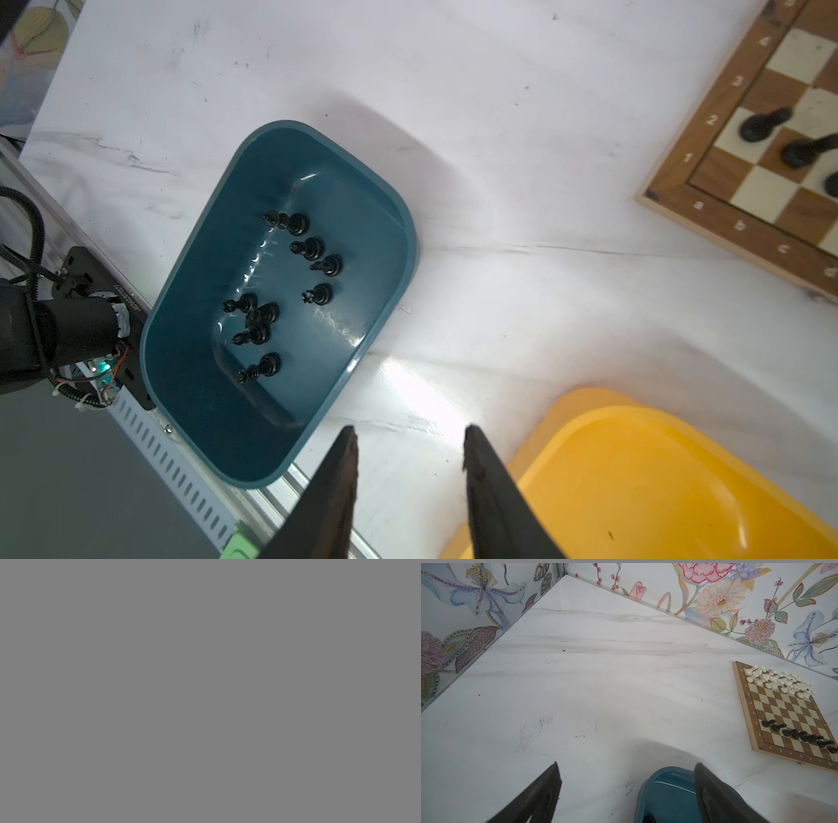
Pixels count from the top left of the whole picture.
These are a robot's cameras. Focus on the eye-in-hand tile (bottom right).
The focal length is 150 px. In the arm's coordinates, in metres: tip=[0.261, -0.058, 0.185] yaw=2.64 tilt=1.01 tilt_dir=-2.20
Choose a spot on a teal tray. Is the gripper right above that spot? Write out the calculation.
Teal tray: at (669, 788)
Spot straight below the gripper: (604, 779)
Offset right in the image ≈ 0.112 m
Offset up in the image ≈ -0.014 m
Image right, in the arm's axes = (cos(yaw), sin(yaw)) = (cos(2.64), sin(2.64)) = (-0.877, 0.481)
Image up, in the arm's axes = (-sin(yaw), cos(yaw)) = (-0.481, -0.877)
Move = offset right × image right + offset up × image up = 0.112 × (-0.877, 0.481) + (-0.014) × (-0.481, -0.877) = (-0.091, 0.066) m
Target = tip + move = (0.261, -0.058) + (-0.091, 0.066) = (0.170, 0.008) m
Length of the move = √((-0.091)² + 0.066²) = 0.112 m
Lined up (within 0.02 m)? 0.112 ≥ 0.02, so no
